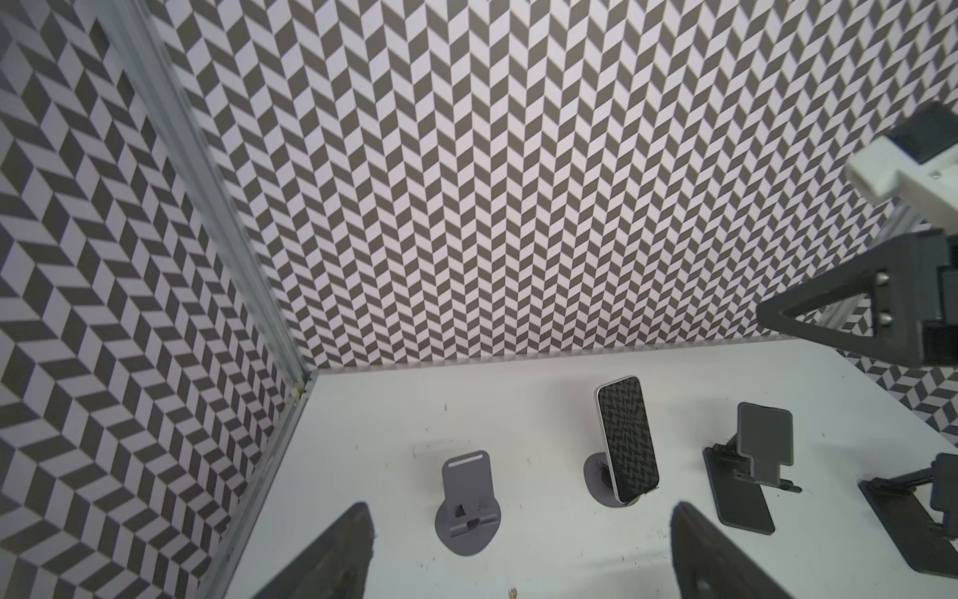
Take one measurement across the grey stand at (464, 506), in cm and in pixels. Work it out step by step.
Actual span ≈ 12.4 cm
Edge pixels: (454, 457), (475, 554)
Span in pixels = √((475 − 454)² + (554 − 457)²) = 99 px
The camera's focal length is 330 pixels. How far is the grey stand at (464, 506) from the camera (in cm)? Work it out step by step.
Distance = focal length × actual span / span in pixels = 330 × 12.4 / 99 = 41.3 cm
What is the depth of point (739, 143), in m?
0.517
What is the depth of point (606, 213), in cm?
56.3
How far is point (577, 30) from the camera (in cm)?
41.3
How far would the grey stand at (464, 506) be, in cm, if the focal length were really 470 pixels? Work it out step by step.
Distance = focal length × actual span / span in pixels = 470 × 12.4 / 99 = 58.9 cm
